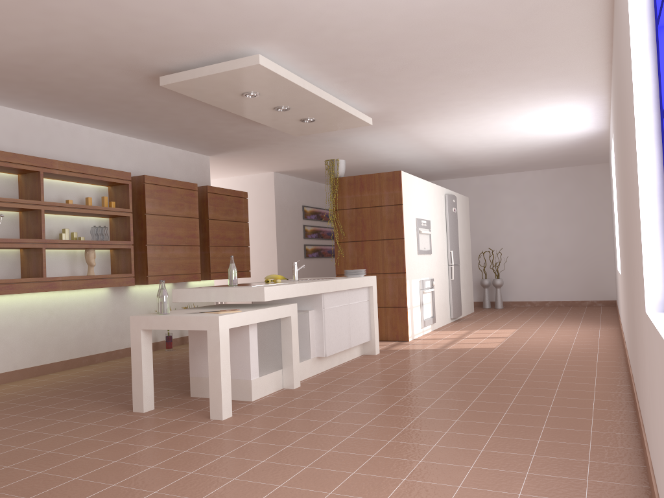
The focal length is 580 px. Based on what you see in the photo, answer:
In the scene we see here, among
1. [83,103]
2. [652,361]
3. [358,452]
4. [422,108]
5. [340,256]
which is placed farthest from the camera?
[340,256]

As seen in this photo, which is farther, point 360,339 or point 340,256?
point 340,256

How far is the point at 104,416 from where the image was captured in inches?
149

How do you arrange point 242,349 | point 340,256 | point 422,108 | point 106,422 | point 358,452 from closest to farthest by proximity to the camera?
1. point 358,452
2. point 106,422
3. point 242,349
4. point 422,108
5. point 340,256

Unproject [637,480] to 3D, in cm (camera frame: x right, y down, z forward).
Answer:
(125, 95, 236)

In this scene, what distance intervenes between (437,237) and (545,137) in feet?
6.37

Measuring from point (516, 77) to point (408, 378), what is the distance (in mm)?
2753

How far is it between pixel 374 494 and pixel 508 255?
9047mm

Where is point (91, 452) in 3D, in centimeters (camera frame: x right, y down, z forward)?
(-127, 107, 303)

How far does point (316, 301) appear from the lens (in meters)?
4.94

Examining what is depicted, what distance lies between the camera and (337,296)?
16.9 ft

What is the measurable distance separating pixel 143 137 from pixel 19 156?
1.85 m

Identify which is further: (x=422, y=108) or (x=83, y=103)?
(x=422, y=108)

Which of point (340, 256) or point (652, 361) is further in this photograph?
point (340, 256)

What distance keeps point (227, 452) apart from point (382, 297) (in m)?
4.08

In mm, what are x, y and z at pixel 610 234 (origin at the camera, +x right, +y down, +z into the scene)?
(4858, -254, 10031)

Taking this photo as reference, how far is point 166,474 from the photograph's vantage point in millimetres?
2659

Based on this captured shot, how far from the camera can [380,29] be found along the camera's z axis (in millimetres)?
3861

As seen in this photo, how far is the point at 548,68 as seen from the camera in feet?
15.8

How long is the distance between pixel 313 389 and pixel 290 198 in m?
5.97

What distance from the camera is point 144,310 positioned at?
22.0 ft

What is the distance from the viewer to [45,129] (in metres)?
5.62

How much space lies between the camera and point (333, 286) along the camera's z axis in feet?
16.4
